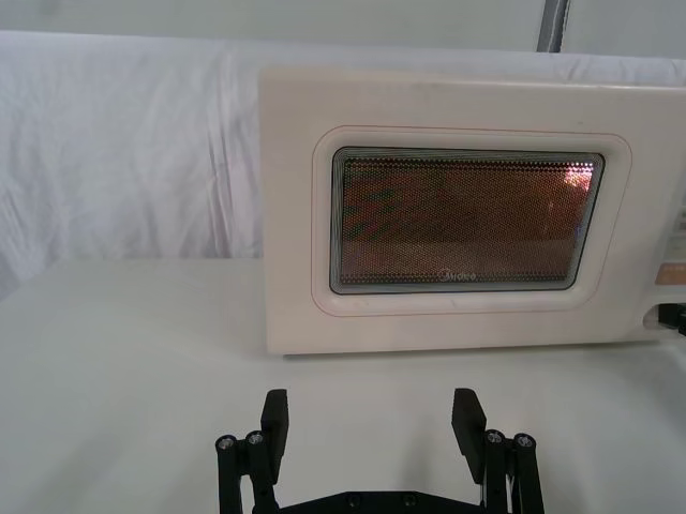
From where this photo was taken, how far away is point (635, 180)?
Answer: Approximately 35.3 centimeters.
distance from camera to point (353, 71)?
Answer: Approximately 29.6 centimeters.
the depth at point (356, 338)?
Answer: Approximately 37.9 centimeters.
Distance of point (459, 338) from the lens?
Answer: Approximately 39.3 centimeters.
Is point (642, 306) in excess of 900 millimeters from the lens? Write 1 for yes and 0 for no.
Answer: 0
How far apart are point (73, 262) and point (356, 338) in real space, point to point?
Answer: Approximately 44.2 centimeters.
